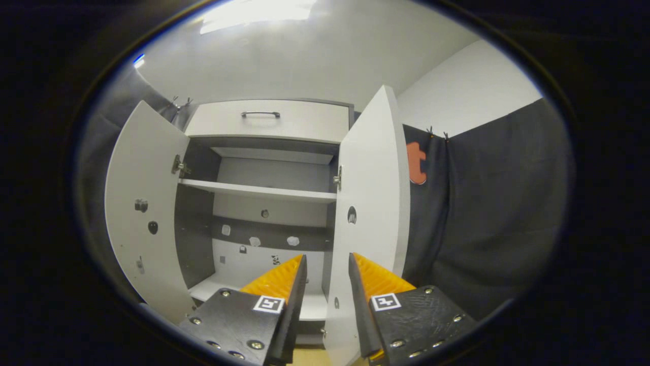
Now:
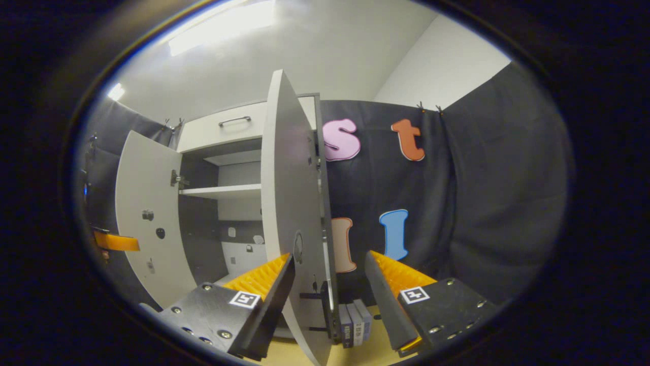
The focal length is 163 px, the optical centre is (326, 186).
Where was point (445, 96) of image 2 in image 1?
[454, 124]
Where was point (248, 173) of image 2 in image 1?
[253, 171]
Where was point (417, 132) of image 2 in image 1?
[423, 156]
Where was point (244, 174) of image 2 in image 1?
[249, 171]
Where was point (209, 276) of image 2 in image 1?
[197, 275]
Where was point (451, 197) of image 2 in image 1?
[441, 221]
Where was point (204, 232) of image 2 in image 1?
[197, 227]
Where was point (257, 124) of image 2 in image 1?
[285, 123]
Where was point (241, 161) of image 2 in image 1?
[248, 157]
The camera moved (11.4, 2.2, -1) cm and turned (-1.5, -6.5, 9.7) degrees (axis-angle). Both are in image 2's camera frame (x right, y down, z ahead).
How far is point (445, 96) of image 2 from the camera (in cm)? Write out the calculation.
Match in image 1: (454, 124)
Lens distortion: too large to triangulate
Depth ≈ 83.1 cm
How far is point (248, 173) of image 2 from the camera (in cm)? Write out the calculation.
Match in image 1: (253, 171)
Lens distortion: too large to triangulate
Depth ≈ 69.2 cm
